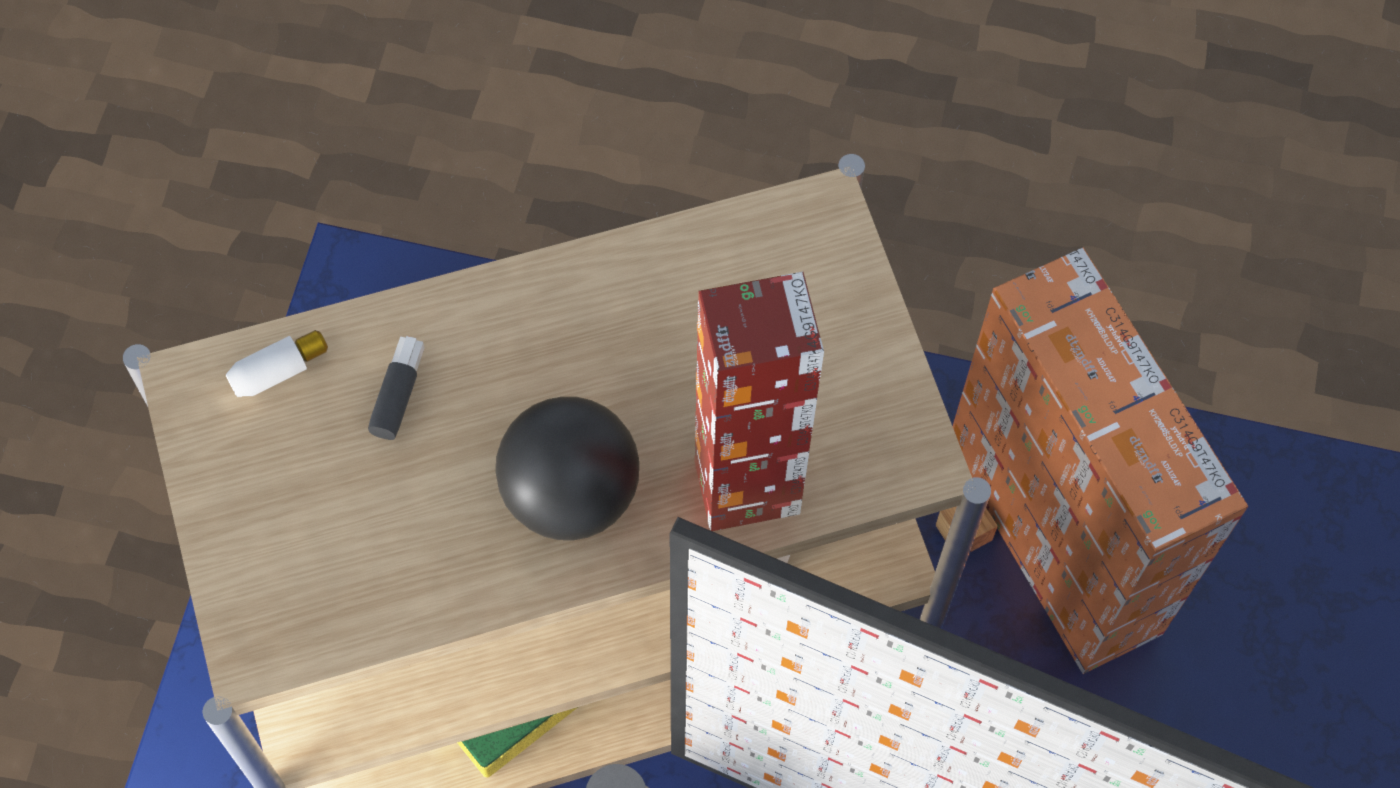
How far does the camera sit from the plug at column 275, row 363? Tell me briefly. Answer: The camera is 3.5 ft from the plug at column 275, row 363.
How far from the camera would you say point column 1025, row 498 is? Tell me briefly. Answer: The depth is 4.3 ft.
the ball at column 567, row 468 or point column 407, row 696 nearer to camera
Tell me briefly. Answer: Closer: the ball at column 567, row 468
